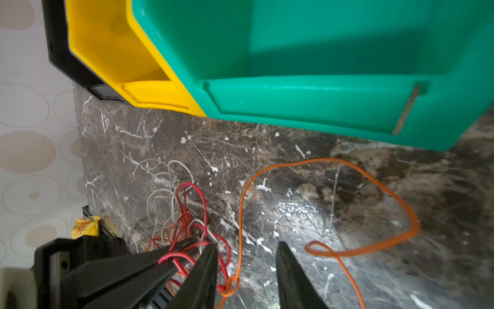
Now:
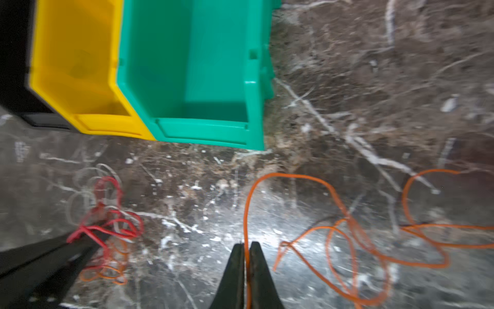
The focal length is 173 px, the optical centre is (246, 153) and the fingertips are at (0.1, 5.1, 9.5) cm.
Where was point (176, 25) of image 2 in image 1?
out of view
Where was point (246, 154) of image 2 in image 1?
[362, 146]
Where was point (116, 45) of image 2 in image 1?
out of view
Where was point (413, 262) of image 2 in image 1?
out of view
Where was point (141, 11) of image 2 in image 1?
out of view
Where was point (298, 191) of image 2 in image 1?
out of view
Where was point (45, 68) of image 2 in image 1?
[81, 22]
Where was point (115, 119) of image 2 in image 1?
[158, 86]
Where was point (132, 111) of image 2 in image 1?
[169, 70]
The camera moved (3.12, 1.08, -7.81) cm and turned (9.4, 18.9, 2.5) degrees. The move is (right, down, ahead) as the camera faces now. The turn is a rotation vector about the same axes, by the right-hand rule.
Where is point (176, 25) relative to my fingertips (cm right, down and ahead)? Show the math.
In image 1: out of view, so can't triangulate
Estimated depth ≈ 18.8 cm
Right of the camera ≈ -7.5 cm
Down from the camera ≈ -13.0 cm
From the fingertips = (right, down, depth) − fingertips = (-7.5, -13.0, 18.8) − (0.1, 5.1, 9.5) = (-7.6, -18.1, 9.3) cm
Between the fingers? no
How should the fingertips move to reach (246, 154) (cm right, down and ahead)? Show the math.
In image 1: (362, 146)
Lens distortion: small
Without the rotation = (362, 146) rotated by (-9.4, -18.9, -2.5) degrees = (293, 170)
Parallax in x = 293 − 246 = 47 px
Pixels from centre = 293 − 246 = 47 px
Depth = (focal length × move right − pixels from centre × move ahead) / parallax = (173 × 3.12 − 47 × (-7.81)) / 47 = (539.76 − (-367.07)) / 47 = 906.83 / 47 = 19.3 cm
Right of the camera = (x − centre x) × depth / focal length = (246 − 246) × 19.3 / 173 = 0.0 cm
Down from the camera = (y − centre y) × depth / focal length = (154 − 153) × 19.3 / 173 = 0.1 cm
From the fingertips = (right, down, depth) − fingertips = (0.0, 0.1, 19.3) − (0.1, 5.1, 9.5) = (-0.1, -5.0, 9.8) cm
Between the fingers? no
